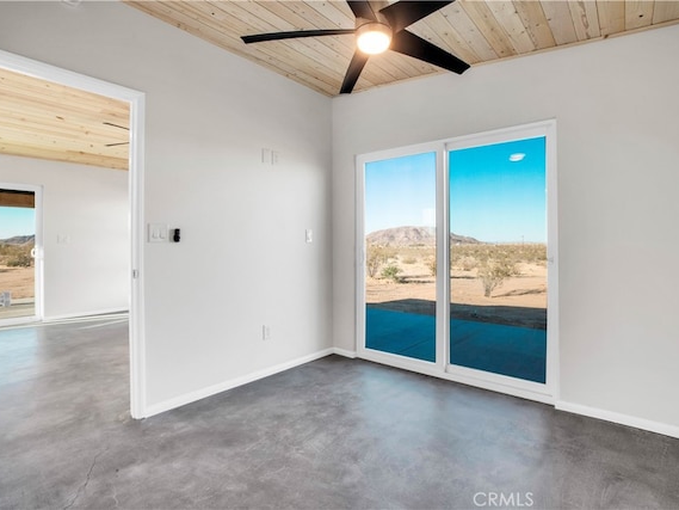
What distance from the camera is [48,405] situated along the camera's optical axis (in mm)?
2934

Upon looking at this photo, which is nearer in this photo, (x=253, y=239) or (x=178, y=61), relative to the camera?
(x=178, y=61)

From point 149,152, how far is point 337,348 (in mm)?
2635

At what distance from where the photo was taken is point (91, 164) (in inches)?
266

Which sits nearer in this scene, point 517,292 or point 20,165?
point 517,292

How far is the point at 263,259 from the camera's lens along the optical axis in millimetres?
3524

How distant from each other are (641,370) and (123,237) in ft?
25.4

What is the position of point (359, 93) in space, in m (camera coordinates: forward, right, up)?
(3.93, 0.21, 1.66)

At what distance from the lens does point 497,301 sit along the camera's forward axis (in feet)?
10.5

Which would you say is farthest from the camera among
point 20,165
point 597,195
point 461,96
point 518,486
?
point 20,165

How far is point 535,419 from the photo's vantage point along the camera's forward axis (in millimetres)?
2607

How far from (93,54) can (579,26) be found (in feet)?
10.4

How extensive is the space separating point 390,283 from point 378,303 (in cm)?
27

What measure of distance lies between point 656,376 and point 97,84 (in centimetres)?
410

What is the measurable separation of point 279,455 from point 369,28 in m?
2.45

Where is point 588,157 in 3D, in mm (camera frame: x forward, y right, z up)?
(2673, 1788, 700)

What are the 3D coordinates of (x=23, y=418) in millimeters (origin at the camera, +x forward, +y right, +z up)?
(2721, -2186, -1132)

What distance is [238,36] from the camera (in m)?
2.96

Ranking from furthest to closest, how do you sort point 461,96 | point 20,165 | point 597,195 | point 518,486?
point 20,165
point 461,96
point 597,195
point 518,486

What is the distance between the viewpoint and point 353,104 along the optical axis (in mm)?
3991

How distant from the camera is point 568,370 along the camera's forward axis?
277 cm

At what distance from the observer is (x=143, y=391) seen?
2.71 metres

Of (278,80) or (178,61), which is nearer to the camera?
(178,61)
